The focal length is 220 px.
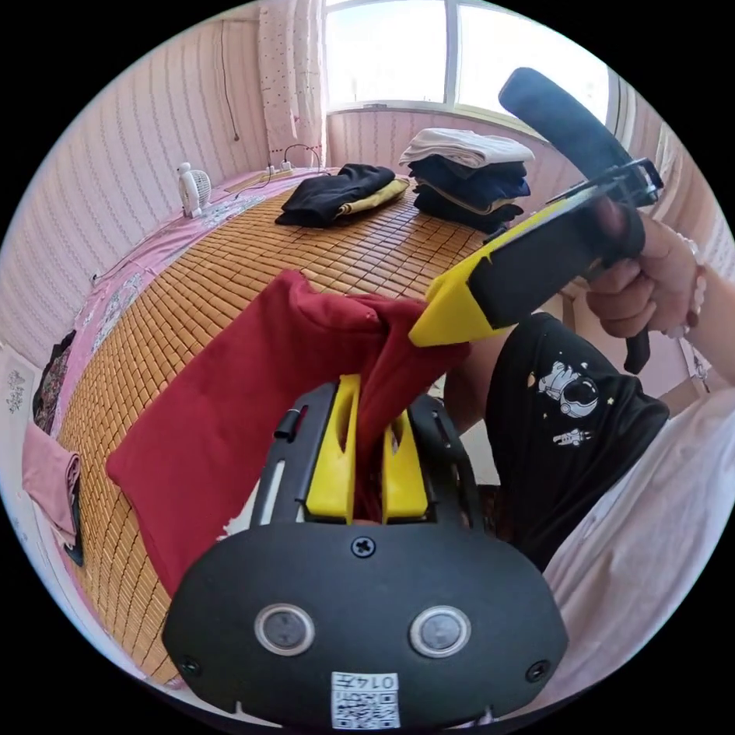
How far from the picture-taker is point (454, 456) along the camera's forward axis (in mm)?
75

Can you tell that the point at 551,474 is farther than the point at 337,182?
No

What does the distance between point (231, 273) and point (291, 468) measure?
51.7 centimetres

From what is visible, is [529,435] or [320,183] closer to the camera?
[529,435]

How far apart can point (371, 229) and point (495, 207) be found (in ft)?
1.00

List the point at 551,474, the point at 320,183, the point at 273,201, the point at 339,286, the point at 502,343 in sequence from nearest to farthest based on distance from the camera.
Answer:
the point at 551,474 < the point at 502,343 < the point at 339,286 < the point at 320,183 < the point at 273,201

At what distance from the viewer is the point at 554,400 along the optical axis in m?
0.17

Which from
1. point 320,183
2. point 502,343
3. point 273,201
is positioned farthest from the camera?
point 273,201

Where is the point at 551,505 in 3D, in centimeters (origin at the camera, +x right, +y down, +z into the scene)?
(17.2, 12.8, 13.6)

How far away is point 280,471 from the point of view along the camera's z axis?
68 millimetres

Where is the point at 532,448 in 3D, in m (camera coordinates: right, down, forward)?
(0.172, 0.083, 0.181)

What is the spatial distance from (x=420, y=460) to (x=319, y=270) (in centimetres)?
40.2

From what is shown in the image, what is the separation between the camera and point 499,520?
0.725 ft

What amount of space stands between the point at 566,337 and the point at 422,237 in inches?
14.99

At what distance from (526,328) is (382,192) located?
53.7 cm

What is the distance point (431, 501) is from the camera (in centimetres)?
6.1

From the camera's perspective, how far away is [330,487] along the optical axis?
6.5 cm

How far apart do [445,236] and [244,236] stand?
1.788 ft

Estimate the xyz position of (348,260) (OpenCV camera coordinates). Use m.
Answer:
(-0.037, -0.211, 0.404)

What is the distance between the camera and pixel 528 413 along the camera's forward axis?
0.20 metres

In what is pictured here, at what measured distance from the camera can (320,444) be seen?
0.08 meters

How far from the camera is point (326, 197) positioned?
447 millimetres

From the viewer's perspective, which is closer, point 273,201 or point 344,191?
point 344,191
